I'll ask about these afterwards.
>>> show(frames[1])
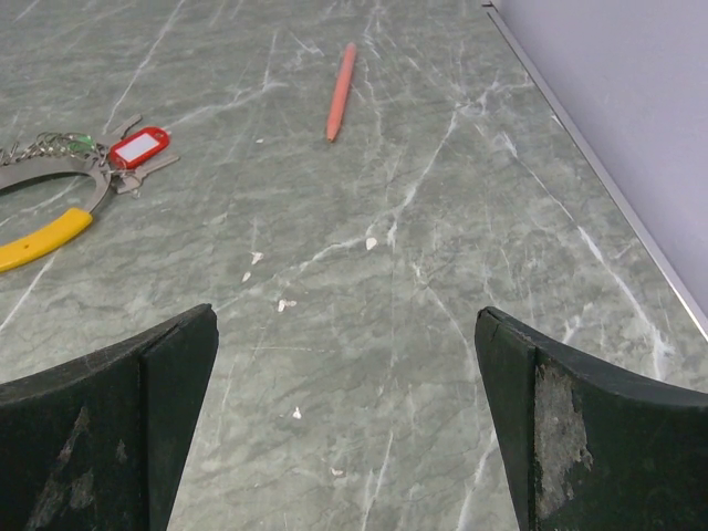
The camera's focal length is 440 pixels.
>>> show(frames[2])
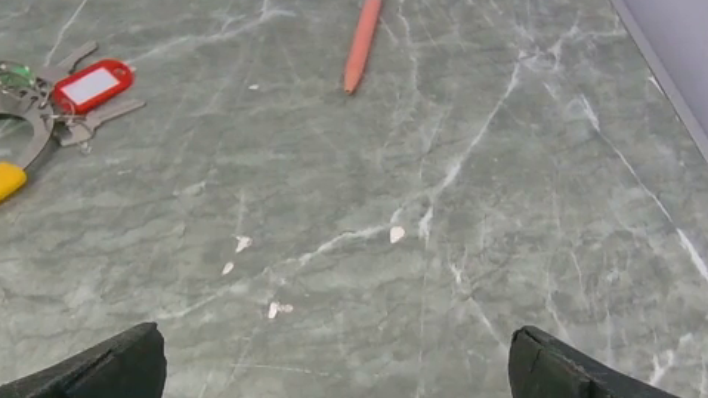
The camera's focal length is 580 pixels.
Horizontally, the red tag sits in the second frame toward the left.
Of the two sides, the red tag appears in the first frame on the left.
